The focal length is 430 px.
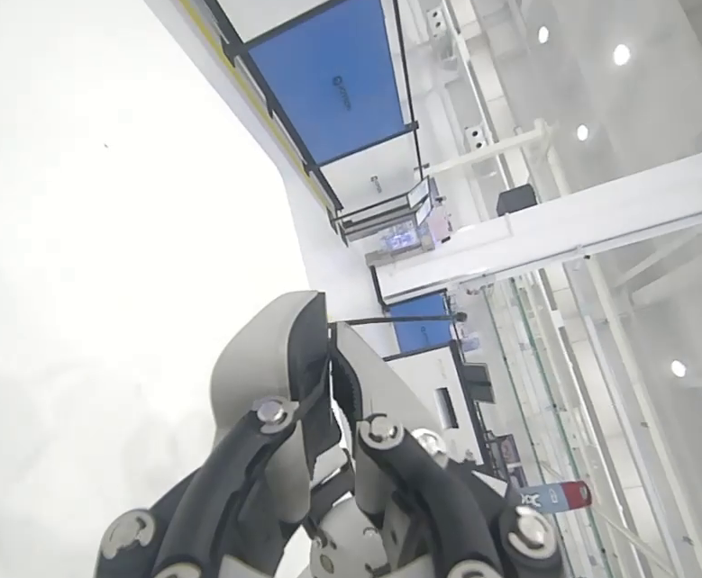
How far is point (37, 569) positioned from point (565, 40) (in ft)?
14.918

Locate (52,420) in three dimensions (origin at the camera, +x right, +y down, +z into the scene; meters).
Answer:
(-0.149, 0.066, 0.190)

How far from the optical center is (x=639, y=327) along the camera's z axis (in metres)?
3.712

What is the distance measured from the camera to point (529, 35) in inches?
161.34

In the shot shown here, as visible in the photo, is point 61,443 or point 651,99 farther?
point 651,99

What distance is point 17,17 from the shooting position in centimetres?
24.3

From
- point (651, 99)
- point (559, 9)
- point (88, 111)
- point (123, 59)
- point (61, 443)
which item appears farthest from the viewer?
point (559, 9)

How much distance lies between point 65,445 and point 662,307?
13.612ft

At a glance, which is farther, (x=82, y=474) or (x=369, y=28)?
(x=369, y=28)

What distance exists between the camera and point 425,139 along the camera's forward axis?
13.942 feet

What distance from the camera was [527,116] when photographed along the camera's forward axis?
428.9 centimetres

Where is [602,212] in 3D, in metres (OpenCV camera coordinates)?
(1.551, -0.472, 2.718)

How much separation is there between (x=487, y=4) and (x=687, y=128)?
258.2 centimetres

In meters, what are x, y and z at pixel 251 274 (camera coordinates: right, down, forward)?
(-0.123, -0.018, 0.508)

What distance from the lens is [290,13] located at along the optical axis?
2.140 m

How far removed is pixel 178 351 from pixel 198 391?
0.037 m

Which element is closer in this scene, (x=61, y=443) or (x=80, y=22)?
(x=61, y=443)

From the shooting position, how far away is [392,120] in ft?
9.748

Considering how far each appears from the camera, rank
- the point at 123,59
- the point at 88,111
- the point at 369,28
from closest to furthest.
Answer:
1. the point at 88,111
2. the point at 123,59
3. the point at 369,28

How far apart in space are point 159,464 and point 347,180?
11.846 feet

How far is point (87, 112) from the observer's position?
0.287m

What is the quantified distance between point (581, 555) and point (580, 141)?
3.825 metres

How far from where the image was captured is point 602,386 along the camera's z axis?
13.022 ft
